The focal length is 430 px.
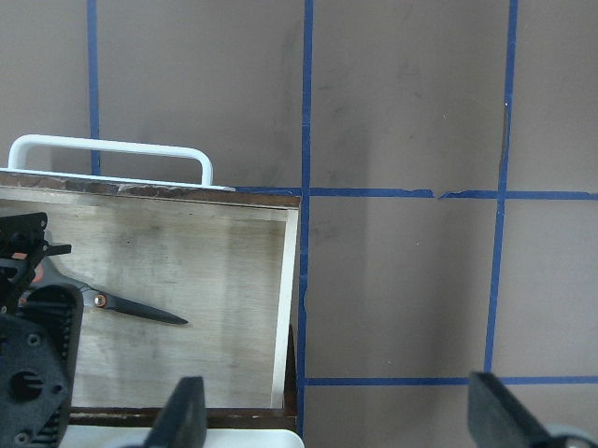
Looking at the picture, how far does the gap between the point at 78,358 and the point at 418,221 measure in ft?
1.280

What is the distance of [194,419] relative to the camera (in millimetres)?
132

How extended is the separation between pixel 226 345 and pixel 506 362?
371mm

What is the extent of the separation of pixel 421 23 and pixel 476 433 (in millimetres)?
473

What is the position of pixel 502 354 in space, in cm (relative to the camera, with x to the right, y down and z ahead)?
(25.2, 17.0, 55.0)

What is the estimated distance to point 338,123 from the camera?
20.00 inches

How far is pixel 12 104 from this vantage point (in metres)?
0.491

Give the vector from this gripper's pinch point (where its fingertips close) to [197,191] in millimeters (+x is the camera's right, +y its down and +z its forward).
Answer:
(-94, -83, 175)

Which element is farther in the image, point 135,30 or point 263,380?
point 135,30

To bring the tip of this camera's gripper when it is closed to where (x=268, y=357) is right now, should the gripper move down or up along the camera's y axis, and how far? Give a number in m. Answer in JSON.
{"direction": "down", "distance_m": 0.068}

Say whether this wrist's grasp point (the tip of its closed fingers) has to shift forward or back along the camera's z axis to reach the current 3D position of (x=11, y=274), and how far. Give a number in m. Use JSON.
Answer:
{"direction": "forward", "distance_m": 0.094}

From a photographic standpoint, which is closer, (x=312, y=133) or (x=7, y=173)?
(x=7, y=173)

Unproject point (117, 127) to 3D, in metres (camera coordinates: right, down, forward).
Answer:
(-0.217, -0.109, 0.499)

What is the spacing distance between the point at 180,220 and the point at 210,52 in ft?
0.714

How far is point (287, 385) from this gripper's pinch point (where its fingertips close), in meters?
0.235

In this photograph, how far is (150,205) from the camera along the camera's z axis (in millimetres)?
348

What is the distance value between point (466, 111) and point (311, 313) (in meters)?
0.306

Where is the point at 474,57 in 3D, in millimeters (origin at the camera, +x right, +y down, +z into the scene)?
(199, -192, 505)

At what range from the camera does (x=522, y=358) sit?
0.552 m

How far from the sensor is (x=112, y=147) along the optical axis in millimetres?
360

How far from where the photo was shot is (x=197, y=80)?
0.496 metres

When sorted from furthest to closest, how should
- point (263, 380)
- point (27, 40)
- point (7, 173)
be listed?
point (27, 40) > point (263, 380) > point (7, 173)

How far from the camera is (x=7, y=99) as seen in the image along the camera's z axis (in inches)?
19.31

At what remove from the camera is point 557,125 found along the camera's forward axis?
518 mm

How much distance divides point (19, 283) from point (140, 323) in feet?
0.496

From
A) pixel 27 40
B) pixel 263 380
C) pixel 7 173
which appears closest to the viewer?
pixel 7 173
